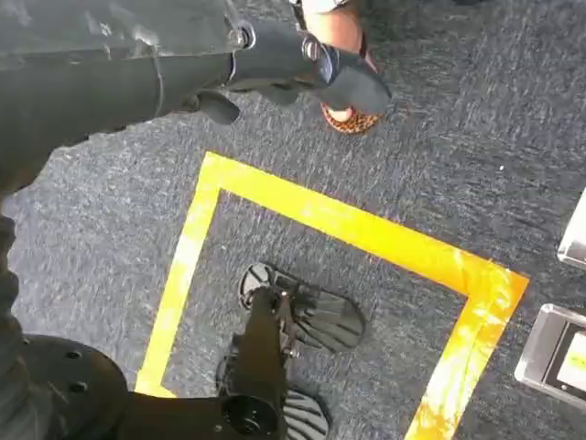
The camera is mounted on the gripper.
| point column 550, row 49/point column 319, row 162 farther from lens | point column 319, row 162 |
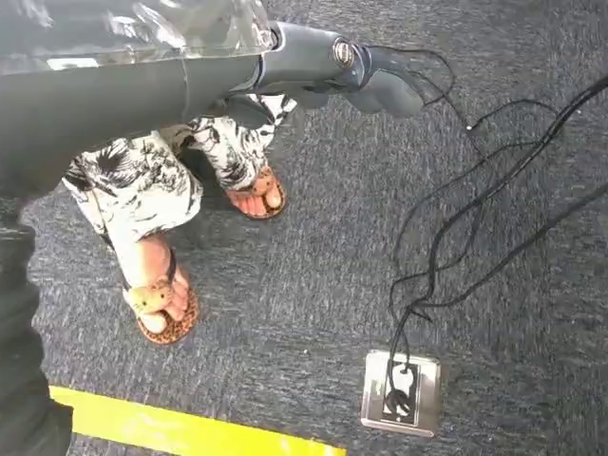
| point column 500, row 42/point column 418, row 391 farther from lens | point column 500, row 42 |
